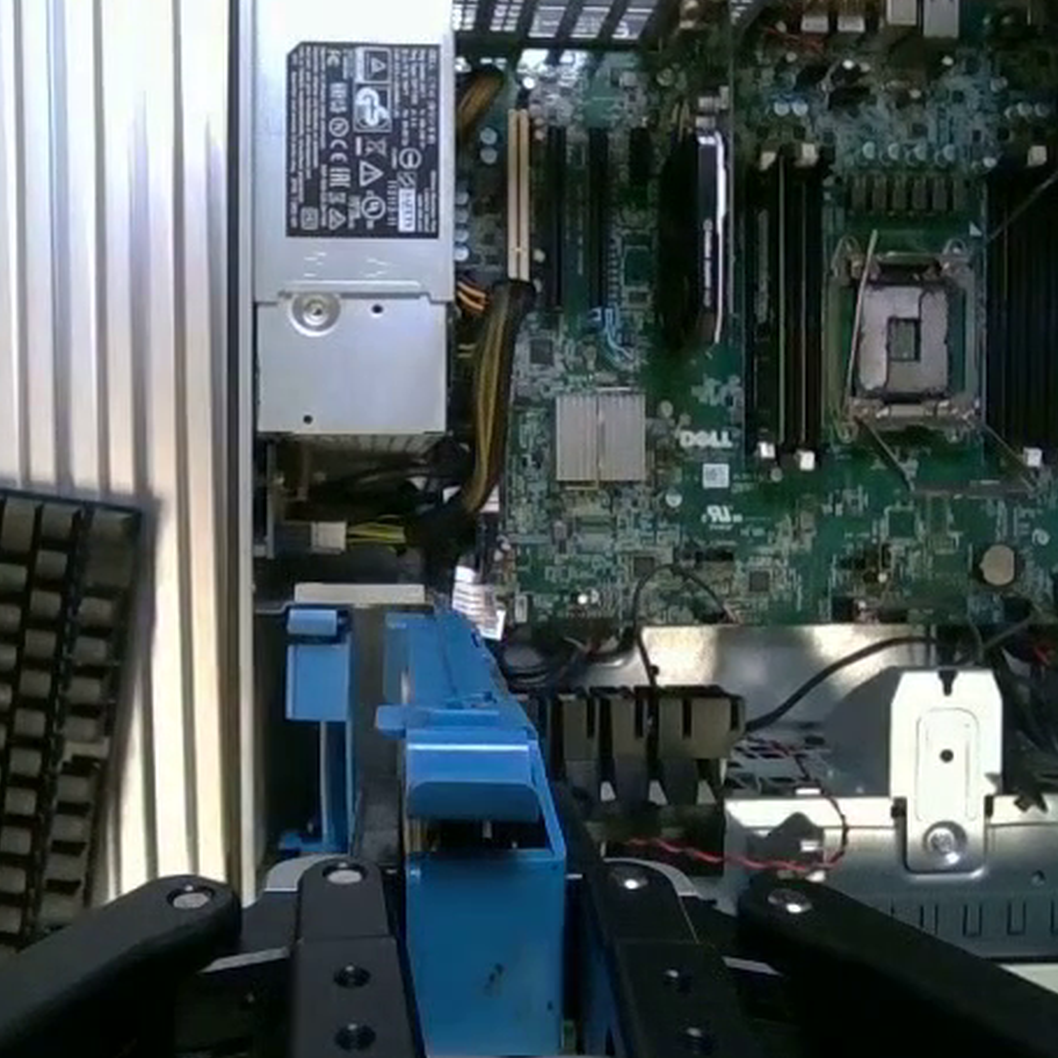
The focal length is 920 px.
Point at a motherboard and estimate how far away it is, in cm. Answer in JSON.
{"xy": [796, 395], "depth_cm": 44.6}
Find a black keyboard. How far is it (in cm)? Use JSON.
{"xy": [3, 604], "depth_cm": 43.4}
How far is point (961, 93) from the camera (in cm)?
45.5
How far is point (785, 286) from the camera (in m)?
0.44
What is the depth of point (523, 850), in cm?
11.4
